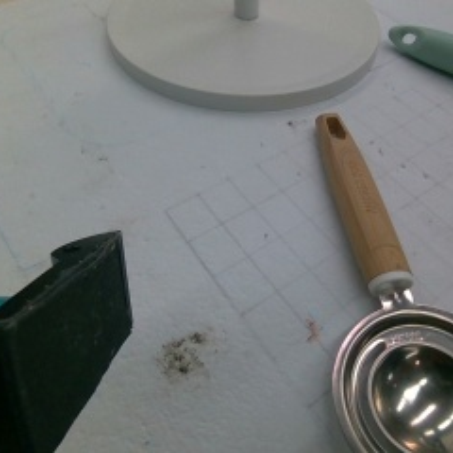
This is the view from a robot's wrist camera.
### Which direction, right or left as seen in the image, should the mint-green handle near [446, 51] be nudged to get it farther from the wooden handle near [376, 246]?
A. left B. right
B

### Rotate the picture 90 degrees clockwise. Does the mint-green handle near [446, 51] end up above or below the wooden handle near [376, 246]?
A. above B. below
B

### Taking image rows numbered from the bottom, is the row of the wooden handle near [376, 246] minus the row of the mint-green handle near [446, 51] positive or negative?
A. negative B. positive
A

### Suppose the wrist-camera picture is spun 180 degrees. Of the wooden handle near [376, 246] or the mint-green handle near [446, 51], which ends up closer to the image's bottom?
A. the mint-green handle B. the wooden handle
A

